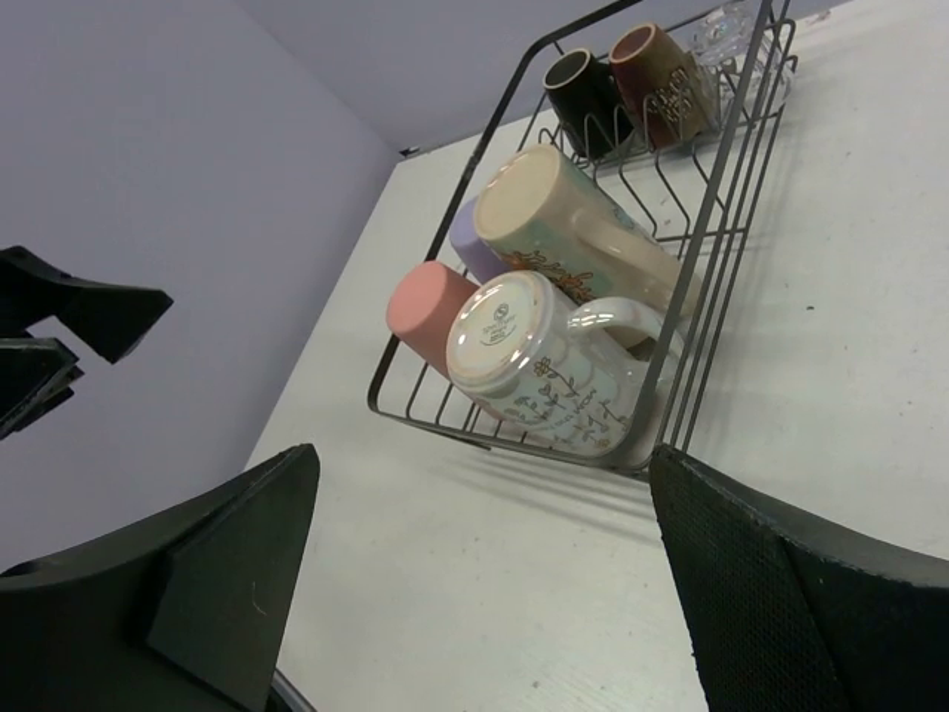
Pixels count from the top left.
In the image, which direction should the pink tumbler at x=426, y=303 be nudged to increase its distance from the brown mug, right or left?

left

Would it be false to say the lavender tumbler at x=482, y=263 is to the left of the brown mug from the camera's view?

no

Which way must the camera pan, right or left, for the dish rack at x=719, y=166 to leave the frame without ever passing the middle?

left

